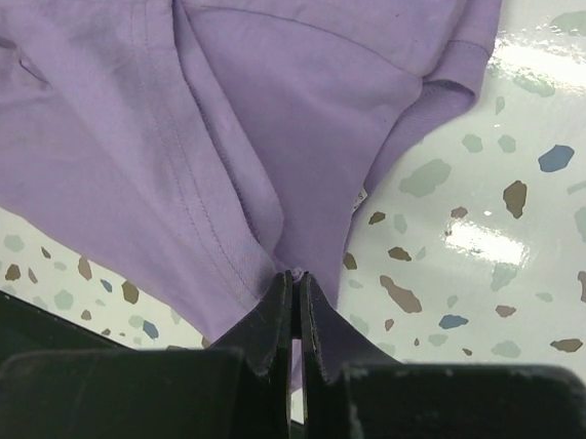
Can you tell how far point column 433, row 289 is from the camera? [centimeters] 23 cm
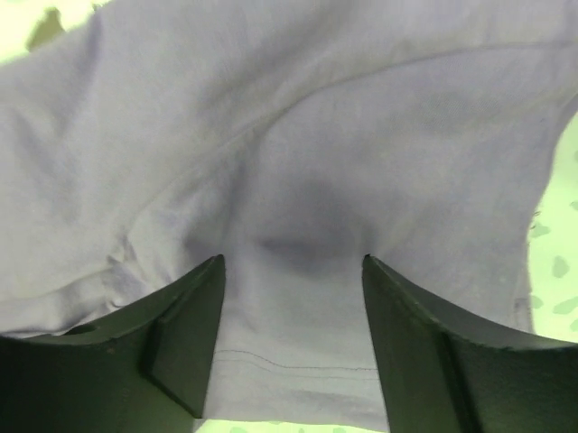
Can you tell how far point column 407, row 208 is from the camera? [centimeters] 16 cm
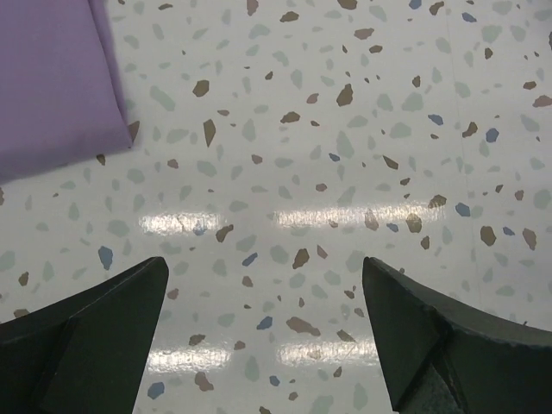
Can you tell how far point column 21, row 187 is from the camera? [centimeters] 31 cm
